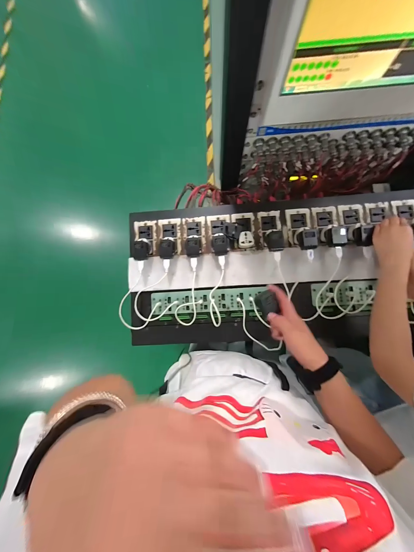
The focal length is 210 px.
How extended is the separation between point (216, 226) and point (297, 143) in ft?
1.00

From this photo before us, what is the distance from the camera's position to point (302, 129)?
53.0 cm

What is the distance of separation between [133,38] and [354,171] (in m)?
1.35

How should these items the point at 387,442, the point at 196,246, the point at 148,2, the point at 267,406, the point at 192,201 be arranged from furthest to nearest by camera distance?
the point at 148,2
the point at 192,201
the point at 196,246
the point at 387,442
the point at 267,406

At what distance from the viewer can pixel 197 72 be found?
124.4cm

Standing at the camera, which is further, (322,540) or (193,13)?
(193,13)

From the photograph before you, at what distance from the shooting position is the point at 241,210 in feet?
2.03

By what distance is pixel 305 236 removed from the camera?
52.6cm

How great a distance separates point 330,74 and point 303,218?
0.963 ft

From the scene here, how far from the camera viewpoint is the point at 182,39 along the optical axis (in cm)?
115.9

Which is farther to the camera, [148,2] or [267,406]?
[148,2]

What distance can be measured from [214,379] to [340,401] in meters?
0.20

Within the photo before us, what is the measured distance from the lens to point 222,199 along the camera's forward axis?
0.76 meters

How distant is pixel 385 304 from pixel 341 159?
1.391ft

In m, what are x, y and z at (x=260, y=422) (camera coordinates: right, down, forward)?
(0.061, 0.168, 0.243)

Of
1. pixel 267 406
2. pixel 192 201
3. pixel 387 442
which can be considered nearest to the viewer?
pixel 267 406

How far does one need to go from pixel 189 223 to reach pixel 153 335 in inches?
12.93

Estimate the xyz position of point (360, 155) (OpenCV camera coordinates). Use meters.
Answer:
(0.427, -0.336, 0.593)

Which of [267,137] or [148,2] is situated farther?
[148,2]

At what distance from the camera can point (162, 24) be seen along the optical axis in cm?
112.5

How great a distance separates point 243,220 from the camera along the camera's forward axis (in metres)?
0.60

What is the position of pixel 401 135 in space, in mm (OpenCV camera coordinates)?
(510, -367, 557)

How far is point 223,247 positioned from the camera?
54.1 centimetres
